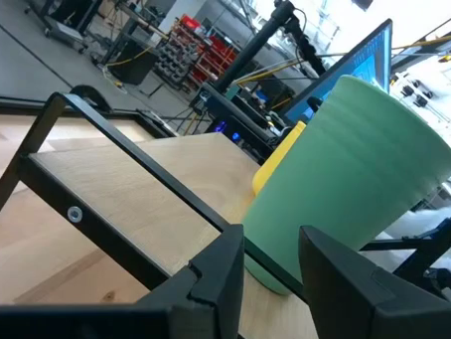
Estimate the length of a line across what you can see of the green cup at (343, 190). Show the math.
Physical span ≈ 7.2 cm
Edge pixels: (289, 149), (390, 225)
Apparent span = √((390 - 289)² + (225 - 149)²) = 126 px
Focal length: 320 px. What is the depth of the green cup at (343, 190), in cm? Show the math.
Depth = focal length × physical span / apparent span = 320 × 7.2 / 126 = 18.3 cm
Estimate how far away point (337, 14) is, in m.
4.19
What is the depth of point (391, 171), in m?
0.16
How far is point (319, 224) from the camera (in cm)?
17.9
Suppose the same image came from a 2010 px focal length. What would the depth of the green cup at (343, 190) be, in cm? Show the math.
Depth = focal length × physical span / apparent span = 2010 × 7.2 / 126 = 114.9 cm
